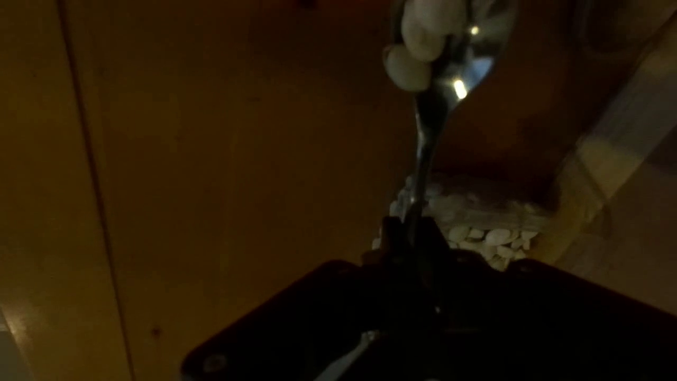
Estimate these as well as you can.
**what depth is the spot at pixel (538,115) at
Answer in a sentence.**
The spot at pixel (538,115) appears at a camera distance of 25.1 cm.

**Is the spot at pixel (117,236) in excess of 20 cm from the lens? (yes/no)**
Yes.

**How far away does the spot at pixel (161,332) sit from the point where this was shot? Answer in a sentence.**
Measured from the camera, the spot at pixel (161,332) is 34.0 cm away.

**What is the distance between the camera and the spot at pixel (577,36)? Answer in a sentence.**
Looking through the camera, the spot at pixel (577,36) is about 21.6 cm away.

